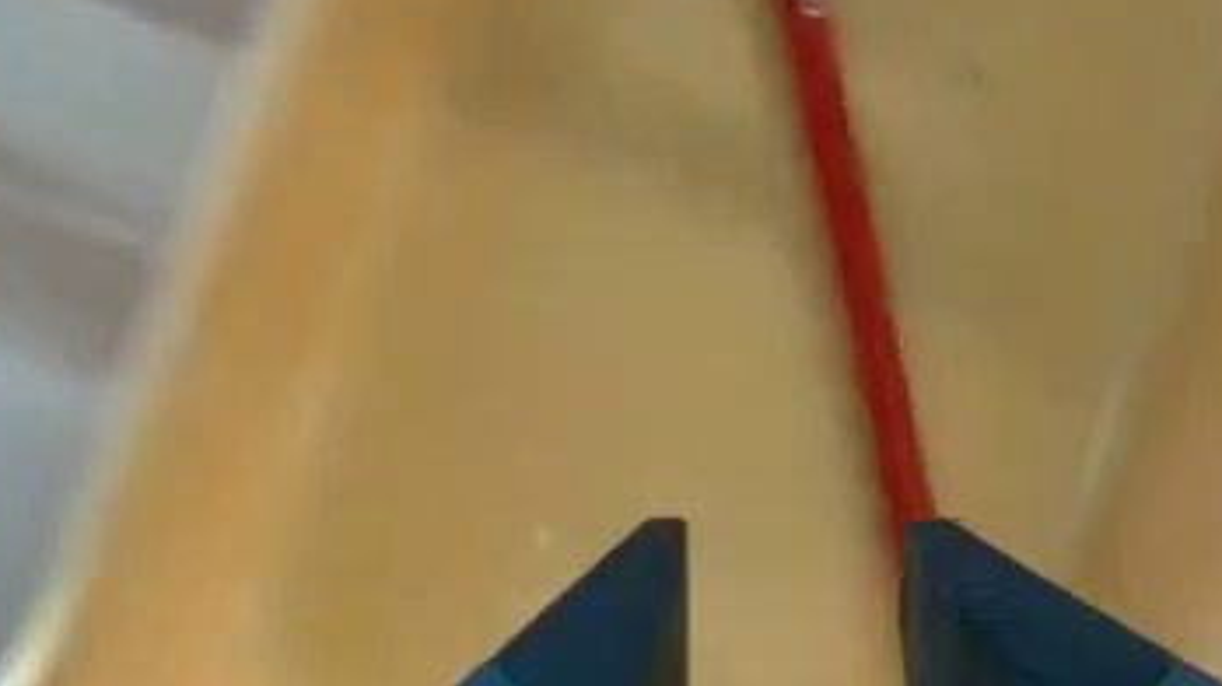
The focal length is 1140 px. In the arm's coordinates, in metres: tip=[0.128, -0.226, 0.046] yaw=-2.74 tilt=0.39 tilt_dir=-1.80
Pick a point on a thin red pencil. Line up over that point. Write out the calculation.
Thin red pencil: at (828, 194)
Where the gripper would land: (676, 479)
Gap right in the picture ≈ 0.022 m
Gap up in the picture ≈ 0.043 m
Picture right, in the arm's axes = (cos(yaw), sin(yaw)) = (cos(-2.74), sin(-2.74)) = (-0.920, -0.391)
Picture up, in the arm's axes = (-sin(yaw), cos(yaw)) = (0.391, -0.920)
Move = gap right × picture right + gap up × picture up = 0.022 × (-0.920, -0.391) + 0.043 × (0.391, -0.920) = (-0.003, -0.048) m
Goal = tip + move = (0.128, -0.226) + (-0.003, -0.048) = (0.125, -0.274) m
Length of the move = √((-0.003)² + (-0.048)²) = 0.048 m
Already lined up (within 0.02 m)? 0.048 ≥ 0.02, so no
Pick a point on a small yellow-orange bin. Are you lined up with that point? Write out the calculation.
Small yellow-orange bin: at (505, 194)
Where the gripper would land: (676, 479)
Gap right in the picture ≈ -0.025 m
Gap up in the picture ≈ 0.041 m
Picture right, in the arm's axes = (cos(yaw), sin(yaw)) = (cos(-2.74), sin(-2.74)) = (-0.920, -0.391)
Picture up, in the arm's axes = (-sin(yaw), cos(yaw)) = (0.391, -0.920)
Move = gap right × picture right + gap up × picture up = -0.025 × (-0.920, -0.391) + 0.041 × (0.391, -0.920) = (0.039, -0.028) m
Goal = tip + move = (0.128, -0.226) + (0.039, -0.028) = (0.167, -0.254) m
Length of the move = √(0.039² + (-0.028)²) = 0.048 m
Lined up (within 0.02 m)? 0.048 ≥ 0.02, so no
